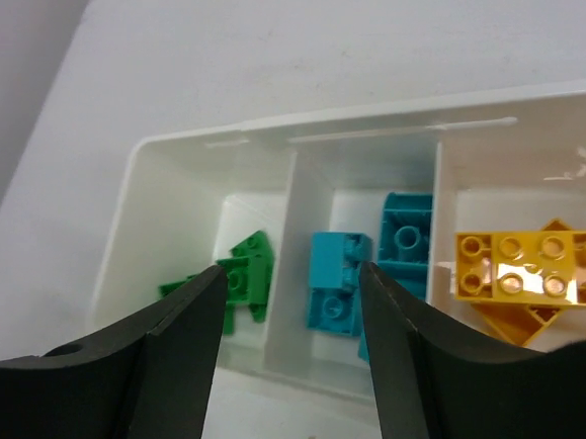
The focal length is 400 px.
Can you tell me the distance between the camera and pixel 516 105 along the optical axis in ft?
0.543

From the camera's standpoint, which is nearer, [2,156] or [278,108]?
[278,108]

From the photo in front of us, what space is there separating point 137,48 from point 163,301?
0.480 metres

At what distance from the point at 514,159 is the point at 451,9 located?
165 millimetres

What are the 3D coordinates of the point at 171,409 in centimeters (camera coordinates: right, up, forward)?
(-2.8, -4.3, 9.2)

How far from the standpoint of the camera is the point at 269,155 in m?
0.263

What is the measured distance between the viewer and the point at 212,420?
0.985 ft

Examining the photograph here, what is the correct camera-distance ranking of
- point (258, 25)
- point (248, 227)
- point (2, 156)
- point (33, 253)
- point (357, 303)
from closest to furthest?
point (357, 303), point (248, 227), point (258, 25), point (33, 253), point (2, 156)

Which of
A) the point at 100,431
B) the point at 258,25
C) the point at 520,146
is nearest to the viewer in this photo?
the point at 100,431

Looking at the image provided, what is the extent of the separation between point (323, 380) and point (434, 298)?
4.11 inches

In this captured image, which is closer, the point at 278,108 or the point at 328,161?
the point at 328,161

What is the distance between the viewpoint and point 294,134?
0.229 m

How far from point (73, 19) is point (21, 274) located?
39.2cm

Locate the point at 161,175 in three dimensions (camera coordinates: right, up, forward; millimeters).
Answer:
(-97, 33, 299)

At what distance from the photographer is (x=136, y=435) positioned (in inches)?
2.89

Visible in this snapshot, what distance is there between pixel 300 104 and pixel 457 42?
0.131 meters

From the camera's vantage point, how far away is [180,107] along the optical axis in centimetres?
42.0

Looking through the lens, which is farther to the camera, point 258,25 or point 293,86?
point 258,25

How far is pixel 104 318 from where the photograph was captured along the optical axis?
0.866 feet

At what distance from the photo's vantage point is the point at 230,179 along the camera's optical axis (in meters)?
0.327

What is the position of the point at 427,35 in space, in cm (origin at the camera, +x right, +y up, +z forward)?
(10.3, 14.1, 30.2)

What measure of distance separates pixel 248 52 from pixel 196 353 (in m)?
0.348

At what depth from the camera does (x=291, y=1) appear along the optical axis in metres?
0.386
